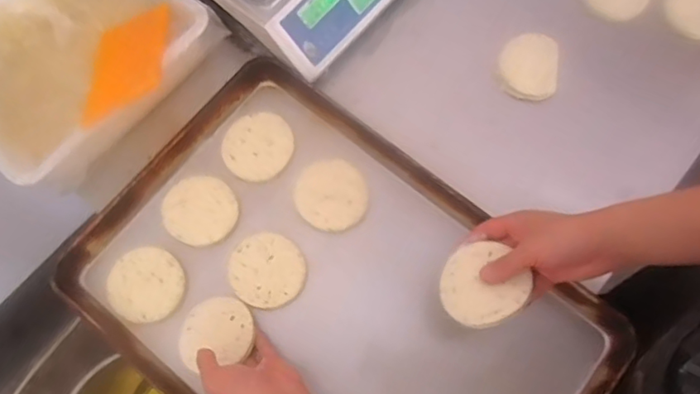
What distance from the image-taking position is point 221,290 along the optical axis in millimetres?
728

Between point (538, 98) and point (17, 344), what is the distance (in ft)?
4.434

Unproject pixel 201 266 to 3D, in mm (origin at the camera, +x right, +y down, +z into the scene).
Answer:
(-192, 90, 750)

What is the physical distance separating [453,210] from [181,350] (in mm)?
379

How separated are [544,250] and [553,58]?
0.343m

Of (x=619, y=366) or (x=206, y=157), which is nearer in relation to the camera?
(x=619, y=366)

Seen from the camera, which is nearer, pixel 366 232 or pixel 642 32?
pixel 366 232

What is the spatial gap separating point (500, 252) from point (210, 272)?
1.185 feet

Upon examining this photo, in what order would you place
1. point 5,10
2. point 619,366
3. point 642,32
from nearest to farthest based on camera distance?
point 619,366
point 5,10
point 642,32

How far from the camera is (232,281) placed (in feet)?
2.389

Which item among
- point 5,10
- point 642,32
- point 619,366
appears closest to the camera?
point 619,366

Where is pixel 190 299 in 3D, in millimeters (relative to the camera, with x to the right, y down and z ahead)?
(-201, 129, 733)

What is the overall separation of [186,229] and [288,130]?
0.185 metres

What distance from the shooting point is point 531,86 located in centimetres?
79.9

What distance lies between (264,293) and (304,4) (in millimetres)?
380

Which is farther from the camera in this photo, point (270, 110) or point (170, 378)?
point (270, 110)

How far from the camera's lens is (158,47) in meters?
0.729

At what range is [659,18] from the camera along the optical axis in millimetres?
851

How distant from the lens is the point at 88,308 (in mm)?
692

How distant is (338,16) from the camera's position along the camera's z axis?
0.791 meters

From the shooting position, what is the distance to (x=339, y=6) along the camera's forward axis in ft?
2.592

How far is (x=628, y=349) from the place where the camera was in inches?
26.33

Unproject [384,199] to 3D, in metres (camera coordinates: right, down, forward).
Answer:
(0.045, 0.004, 0.760)
